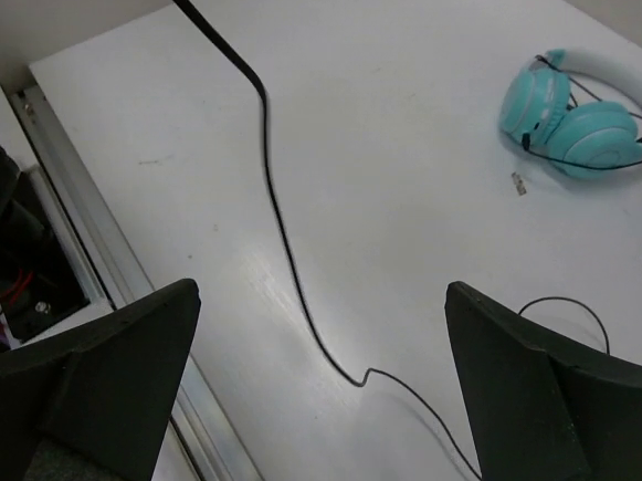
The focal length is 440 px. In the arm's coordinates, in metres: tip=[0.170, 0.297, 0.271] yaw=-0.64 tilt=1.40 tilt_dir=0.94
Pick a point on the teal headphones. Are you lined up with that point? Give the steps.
Teal headphones: pixel (590, 138)
Spot straight below the gripper: (341, 409)
Gap right in the picture ≈ 0.250 m
Gap up in the picture ≈ 0.245 m
Picture right, in the arm's axes = (cos(yaw), sin(yaw)) = (cos(-0.64), sin(-0.64)) = (0.802, -0.597)
Picture up, in the arm's axes = (-sin(yaw), cos(yaw)) = (0.597, 0.802)
Move = gap right × picture right + gap up × picture up = 0.250 × (0.802, -0.597) + 0.245 × (0.597, 0.802) = (0.347, 0.047) m
Target = tip + move = (0.170, 0.297) + (0.347, 0.047) = (0.517, 0.344) m
Distance to move = √(0.347² + 0.047²) = 0.350 m
Lined up (within 0.02 m)? 0.350 ≥ 0.02, so no
